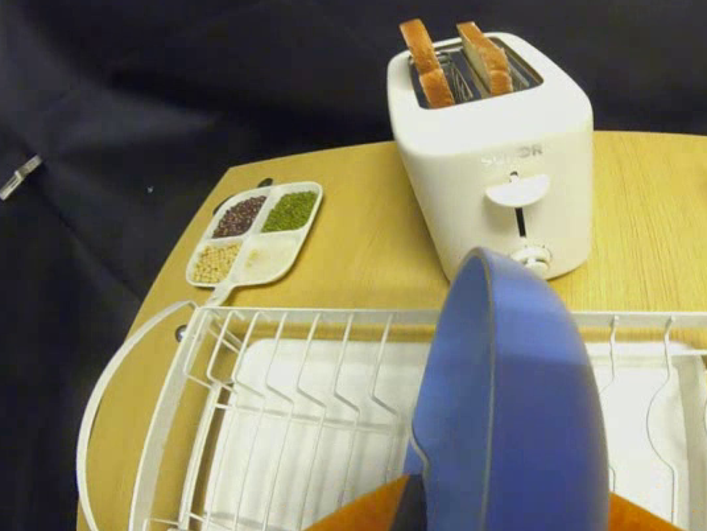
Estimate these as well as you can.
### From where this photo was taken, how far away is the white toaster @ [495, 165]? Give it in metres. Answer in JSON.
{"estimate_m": 0.231}

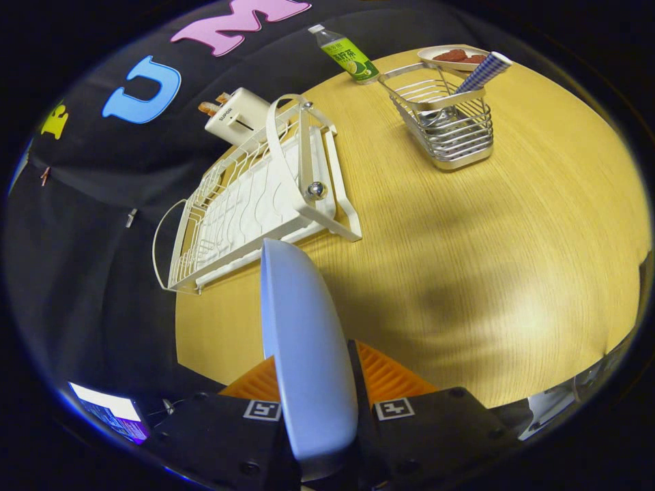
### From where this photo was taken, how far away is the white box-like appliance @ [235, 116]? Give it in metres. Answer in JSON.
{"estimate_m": 0.351}

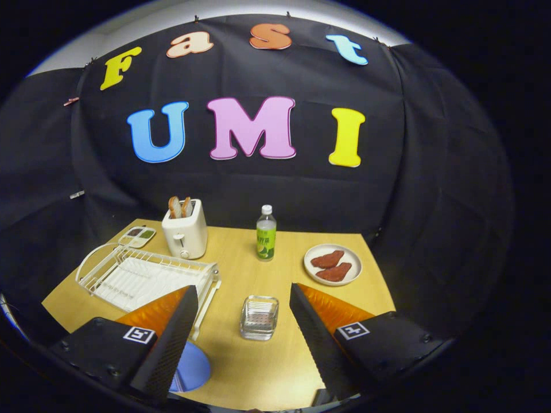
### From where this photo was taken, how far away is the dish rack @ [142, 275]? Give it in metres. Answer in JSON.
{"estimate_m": 0.461}

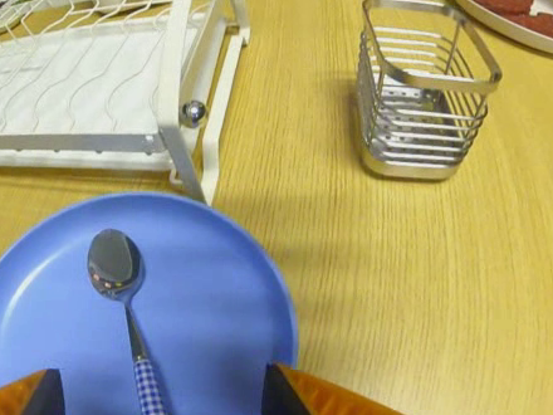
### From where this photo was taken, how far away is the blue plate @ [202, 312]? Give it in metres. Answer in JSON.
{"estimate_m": 0.232}

